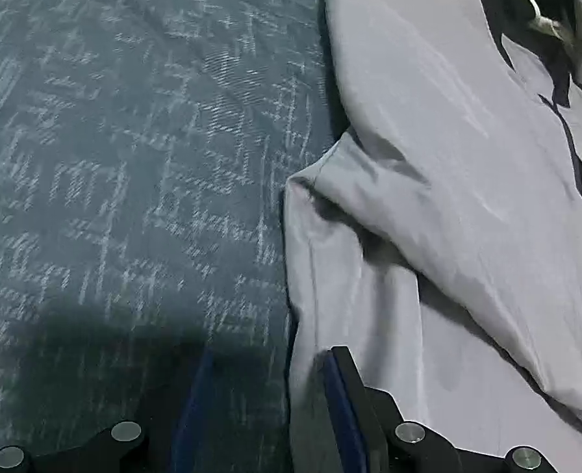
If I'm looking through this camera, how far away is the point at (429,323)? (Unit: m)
0.137 meters

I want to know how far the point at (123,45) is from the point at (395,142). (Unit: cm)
11.0 centimeters

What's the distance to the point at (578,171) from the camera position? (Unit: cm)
25.4 centimeters

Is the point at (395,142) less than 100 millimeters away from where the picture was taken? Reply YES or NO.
NO

